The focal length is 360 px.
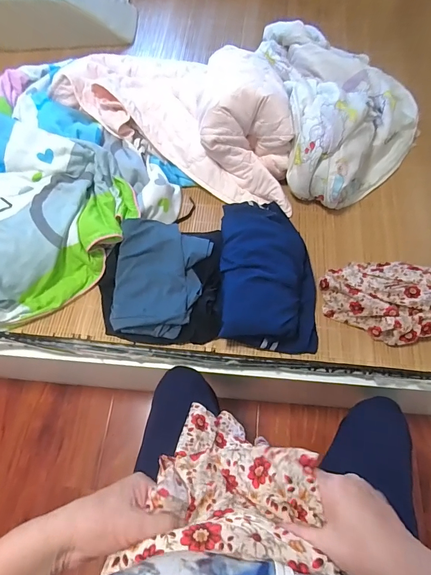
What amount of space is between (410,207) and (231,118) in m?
0.494

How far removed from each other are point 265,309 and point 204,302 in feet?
0.425

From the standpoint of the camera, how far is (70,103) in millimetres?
909

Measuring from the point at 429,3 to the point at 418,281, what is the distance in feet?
3.860

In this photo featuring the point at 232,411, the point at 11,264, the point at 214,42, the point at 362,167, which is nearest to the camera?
the point at 11,264

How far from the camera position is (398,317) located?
699 millimetres

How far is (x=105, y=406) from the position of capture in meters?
1.097

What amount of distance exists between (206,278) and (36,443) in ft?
2.506

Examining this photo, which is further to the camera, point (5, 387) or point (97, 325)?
point (5, 387)

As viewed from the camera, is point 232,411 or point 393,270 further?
point 232,411

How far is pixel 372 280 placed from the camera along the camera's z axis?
2.378 feet

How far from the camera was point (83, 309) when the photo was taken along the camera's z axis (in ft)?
2.578

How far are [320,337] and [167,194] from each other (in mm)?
480

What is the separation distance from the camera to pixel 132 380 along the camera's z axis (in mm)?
1089

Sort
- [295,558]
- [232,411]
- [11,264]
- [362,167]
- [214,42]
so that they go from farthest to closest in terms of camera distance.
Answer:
[214,42] > [232,411] > [362,167] > [11,264] > [295,558]

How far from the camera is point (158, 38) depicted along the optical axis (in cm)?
119.6

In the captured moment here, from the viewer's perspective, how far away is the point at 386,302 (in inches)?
27.85

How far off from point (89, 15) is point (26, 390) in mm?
1180

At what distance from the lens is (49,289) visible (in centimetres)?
79.0

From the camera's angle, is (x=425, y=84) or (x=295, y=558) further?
(x=425, y=84)

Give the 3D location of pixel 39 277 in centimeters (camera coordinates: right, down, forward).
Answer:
(-37.7, -2.1, 77.1)

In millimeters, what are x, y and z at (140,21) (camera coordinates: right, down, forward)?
(-256, -906, 1226)

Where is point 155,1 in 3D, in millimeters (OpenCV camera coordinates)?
(-214, -1017, 1280)
